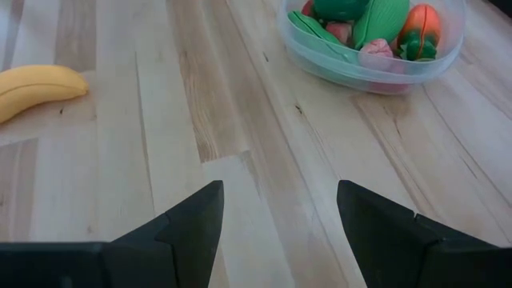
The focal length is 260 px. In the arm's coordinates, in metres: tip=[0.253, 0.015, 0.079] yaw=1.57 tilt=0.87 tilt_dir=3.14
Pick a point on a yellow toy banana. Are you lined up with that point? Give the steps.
Yellow toy banana: at (34, 84)
Going straight down, the gripper lands at: (271, 234)
Offset right in the picture ≈ -0.213 m
Offset up in the picture ≈ 0.126 m
Picture right, in the arm's axes = (cos(yaw), sin(yaw)) = (cos(1.57), sin(1.57)) = (0.001, 1.000)
Picture up, in the arm's axes = (-sin(yaw), cos(yaw)) = (-1.000, 0.001)
Move = offset right · picture right + offset up · picture up = -0.213 · (0.001, 1.000) + 0.126 · (-1.000, 0.001) = (-0.126, -0.213) m
New position = tip + move = (0.253, 0.015) + (-0.126, -0.213) = (0.127, -0.198) m
Distance to move = √((-0.126)² + (-0.213)²) = 0.247 m
Lined up (within 0.02 m)? 0.247 ≥ 0.02, so no
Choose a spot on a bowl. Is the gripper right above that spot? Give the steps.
Bowl: at (334, 66)
Going straight down, the gripper lands at: (271, 234)
Offset right in the picture ≈ 0.062 m
Offset up in the picture ≈ 0.143 m
Picture right, in the arm's axes = (cos(yaw), sin(yaw)) = (cos(1.57), sin(1.57)) = (0.001, 1.000)
Picture up, in the arm's axes = (-sin(yaw), cos(yaw)) = (-1.000, 0.001)
Move = offset right · picture right + offset up · picture up = 0.062 · (0.001, 1.000) + 0.143 · (-1.000, 0.001) = (-0.143, 0.062) m
New position = tip + move = (0.253, 0.015) + (-0.143, 0.062) = (0.110, 0.077) m
Distance to move = √((-0.143)² + 0.062²) = 0.156 m
Lined up (within 0.02 m)? 0.156 ≥ 0.02, so no
